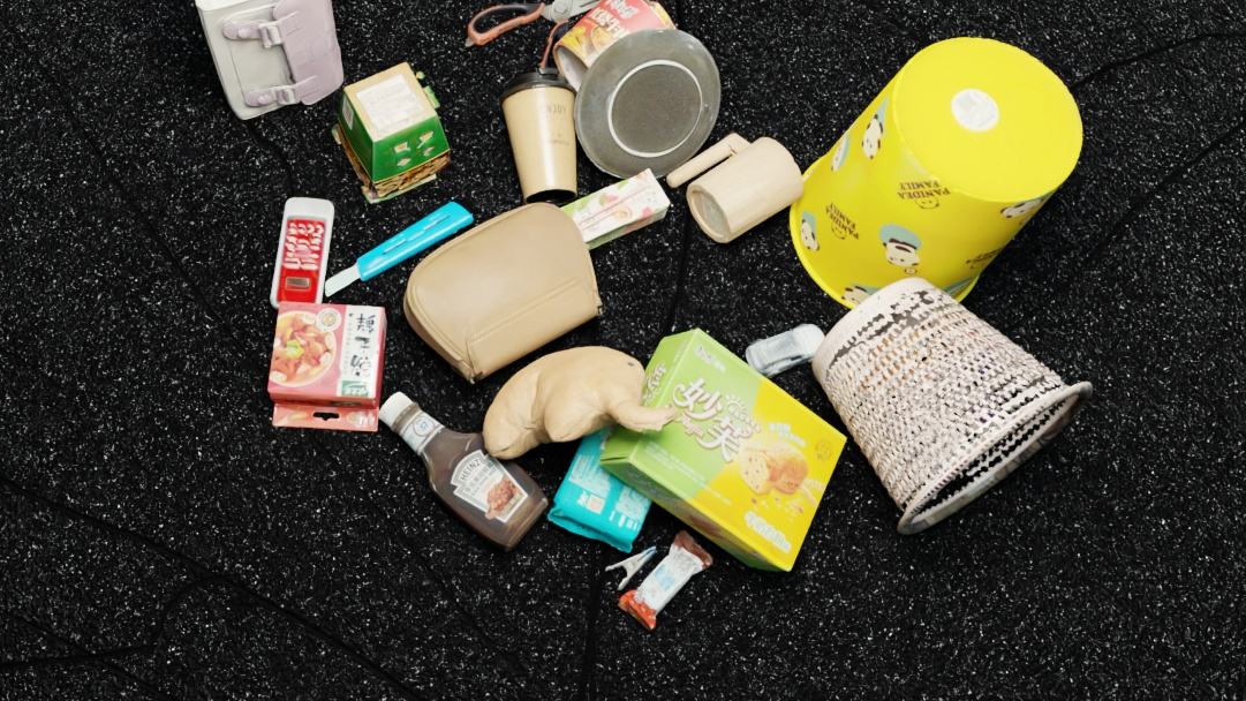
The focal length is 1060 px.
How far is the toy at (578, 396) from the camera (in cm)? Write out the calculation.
Opposite edges: (485, 448), (676, 409)
Real size ~ 19.2 cm
Size in the image = sqrt((676 - 485)**2 + (448 - 409)**2) = 195 px
Depth = focal length * real size / size in the image = 1060 * 19.2 / 195 = 104.4 cm
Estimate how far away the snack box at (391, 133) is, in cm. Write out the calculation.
Opposite edges: (368, 77), (416, 187)
Real size ~ 13.6 cm
Size in the image = sqrt((416 - 368)**2 + (187 - 77)**2) = 120 px
Depth = focal length * real size / size in the image = 1060 * 13.6 / 120 = 120.1 cm
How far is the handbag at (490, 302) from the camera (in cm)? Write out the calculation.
Opposite edges: (415, 332), (585, 241)
Real size ~ 20.7 cm
Size in the image = sqrt((585 - 415)**2 + (332 - 241)**2) = 193 px
Depth = focal length * real size / size in the image = 1060 * 20.7 / 193 = 113.7 cm
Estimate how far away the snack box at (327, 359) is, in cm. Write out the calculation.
Opposite edges: (326, 304), (326, 429)
Real size ~ 13.3 cm
Size in the image = 429 - 304 = 125 px
Depth = focal length * real size / size in the image = 1060 * 13.3 / 125 = 112.8 cm
